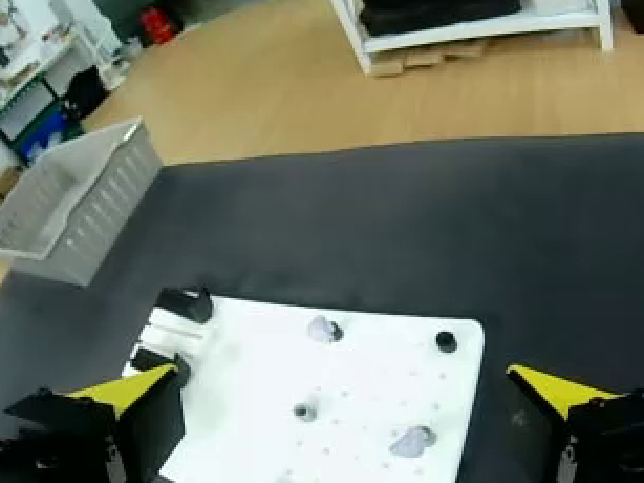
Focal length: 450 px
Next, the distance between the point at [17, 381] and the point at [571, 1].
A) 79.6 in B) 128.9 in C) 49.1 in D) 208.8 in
A
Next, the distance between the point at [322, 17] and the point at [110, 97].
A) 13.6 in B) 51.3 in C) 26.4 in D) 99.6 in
D
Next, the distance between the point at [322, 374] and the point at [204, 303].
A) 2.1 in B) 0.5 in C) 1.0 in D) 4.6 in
D
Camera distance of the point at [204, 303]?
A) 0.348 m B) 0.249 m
A
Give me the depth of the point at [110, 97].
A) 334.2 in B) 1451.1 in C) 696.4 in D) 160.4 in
D
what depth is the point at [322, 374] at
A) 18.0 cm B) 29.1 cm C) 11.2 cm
B
